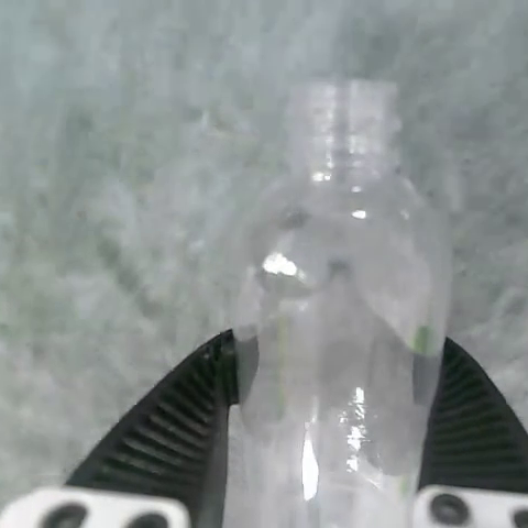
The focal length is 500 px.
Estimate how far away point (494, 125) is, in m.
0.102
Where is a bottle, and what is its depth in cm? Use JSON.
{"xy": [340, 325], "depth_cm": 11.5}
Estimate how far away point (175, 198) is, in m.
0.112
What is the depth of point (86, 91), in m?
0.103
